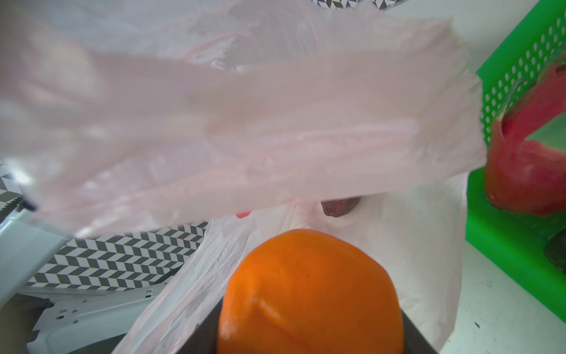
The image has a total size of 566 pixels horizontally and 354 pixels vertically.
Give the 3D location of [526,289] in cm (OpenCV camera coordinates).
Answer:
(15.7, 6.9, 13.5)

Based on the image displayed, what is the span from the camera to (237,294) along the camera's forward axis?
0.212 feet

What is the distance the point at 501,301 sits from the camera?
0.195 meters

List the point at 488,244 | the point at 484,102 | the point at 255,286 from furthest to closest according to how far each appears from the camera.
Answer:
the point at 484,102 > the point at 488,244 > the point at 255,286

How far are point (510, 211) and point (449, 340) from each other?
0.470 ft

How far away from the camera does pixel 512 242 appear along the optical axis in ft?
0.474

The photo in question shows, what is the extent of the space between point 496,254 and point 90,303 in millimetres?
552

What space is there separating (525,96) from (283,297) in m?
0.241

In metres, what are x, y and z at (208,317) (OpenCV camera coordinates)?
(-0.031, 0.044, 0.069)

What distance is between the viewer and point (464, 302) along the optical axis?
214 millimetres

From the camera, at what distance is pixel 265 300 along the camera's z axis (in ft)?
0.202

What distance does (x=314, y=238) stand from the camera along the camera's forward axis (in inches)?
2.90

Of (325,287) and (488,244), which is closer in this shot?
(325,287)

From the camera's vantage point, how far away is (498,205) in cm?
18.9

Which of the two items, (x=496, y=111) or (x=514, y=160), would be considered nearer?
(x=514, y=160)

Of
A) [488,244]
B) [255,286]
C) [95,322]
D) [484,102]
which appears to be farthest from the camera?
[95,322]

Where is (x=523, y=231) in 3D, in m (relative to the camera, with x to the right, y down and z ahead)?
(0.202, 0.040, 0.176)

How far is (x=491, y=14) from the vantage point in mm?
294

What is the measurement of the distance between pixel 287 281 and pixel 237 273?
1.9 cm

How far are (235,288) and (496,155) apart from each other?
230 mm

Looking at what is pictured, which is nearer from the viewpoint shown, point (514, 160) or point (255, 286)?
point (255, 286)

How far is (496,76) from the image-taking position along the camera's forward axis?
7.18 inches

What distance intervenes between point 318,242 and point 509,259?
0.159 meters
